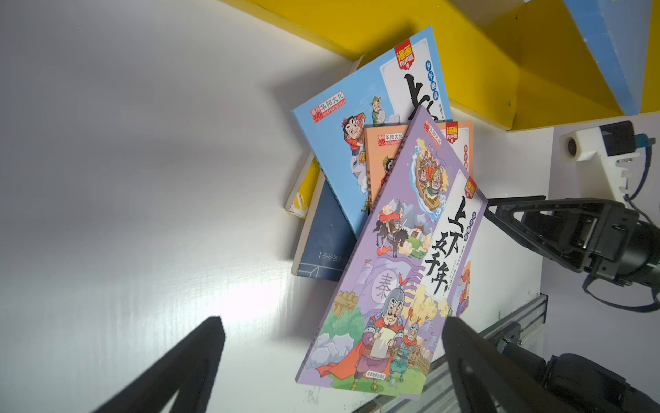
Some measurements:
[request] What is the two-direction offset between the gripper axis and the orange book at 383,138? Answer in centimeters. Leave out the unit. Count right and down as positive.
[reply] [4.5, -4.2]
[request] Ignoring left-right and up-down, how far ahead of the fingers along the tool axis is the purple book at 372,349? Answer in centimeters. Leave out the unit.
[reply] 6.6
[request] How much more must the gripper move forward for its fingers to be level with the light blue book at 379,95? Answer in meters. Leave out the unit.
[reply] 0.150
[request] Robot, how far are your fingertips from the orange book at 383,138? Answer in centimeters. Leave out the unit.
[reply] 14.9
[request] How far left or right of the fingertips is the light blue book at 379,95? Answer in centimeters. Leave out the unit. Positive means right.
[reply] 4.1
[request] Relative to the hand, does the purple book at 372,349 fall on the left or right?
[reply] right
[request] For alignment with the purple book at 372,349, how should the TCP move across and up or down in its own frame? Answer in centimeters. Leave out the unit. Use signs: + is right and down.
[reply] [3.7, 11.9]
